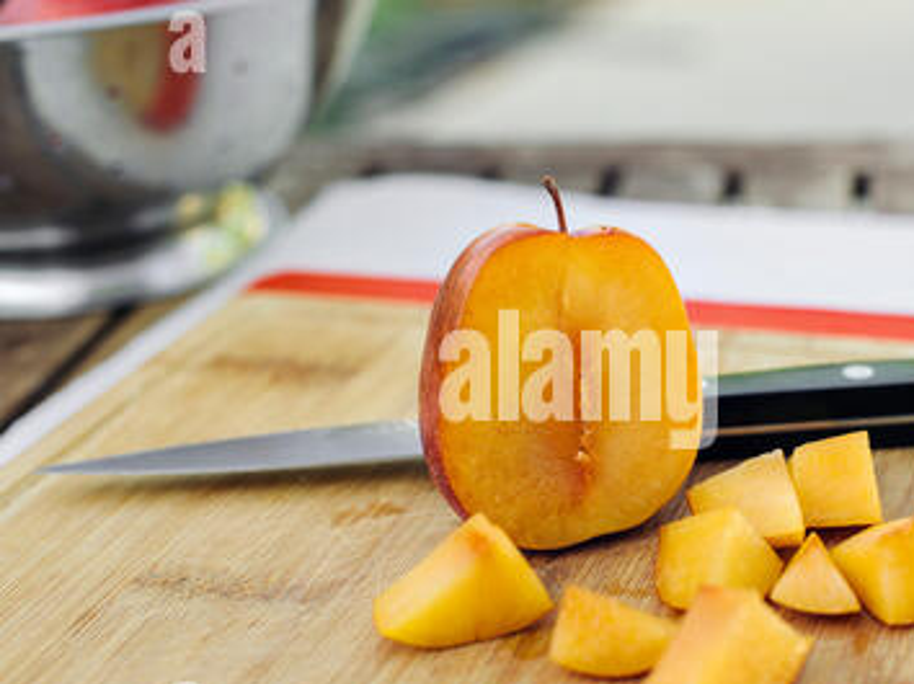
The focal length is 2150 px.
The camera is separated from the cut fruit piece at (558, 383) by 382 millimetres.
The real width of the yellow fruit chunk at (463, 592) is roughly 18 millimetres.
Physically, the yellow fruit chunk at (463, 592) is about 27 millimetres in length.
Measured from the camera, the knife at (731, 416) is 413 millimetres away.
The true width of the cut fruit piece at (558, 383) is 49 millimetres.
